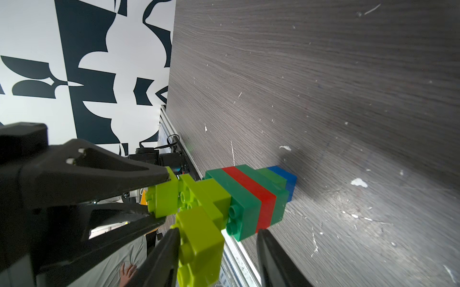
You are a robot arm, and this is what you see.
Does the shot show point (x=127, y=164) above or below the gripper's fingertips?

Point (x=127, y=164) appears above the gripper's fingertips in the shot.

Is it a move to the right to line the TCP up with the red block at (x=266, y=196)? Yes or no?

yes

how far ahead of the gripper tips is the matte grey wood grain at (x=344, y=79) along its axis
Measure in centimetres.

9.3 cm.

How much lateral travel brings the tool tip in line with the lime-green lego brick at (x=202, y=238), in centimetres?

Probably 1.2 cm left.

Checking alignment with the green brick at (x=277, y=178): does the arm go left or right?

Easy: right.

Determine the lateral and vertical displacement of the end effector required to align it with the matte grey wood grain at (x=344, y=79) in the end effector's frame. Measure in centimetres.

It's 10.8 cm right and 7.3 cm up.

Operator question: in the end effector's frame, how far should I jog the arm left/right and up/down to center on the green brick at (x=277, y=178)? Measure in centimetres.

Shift 5.9 cm right and 2.3 cm down.

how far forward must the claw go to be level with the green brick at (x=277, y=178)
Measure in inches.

3.2 in or so.

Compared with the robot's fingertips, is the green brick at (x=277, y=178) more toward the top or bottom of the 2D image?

The green brick at (x=277, y=178) is closer to the top edge than the robot's fingertips.

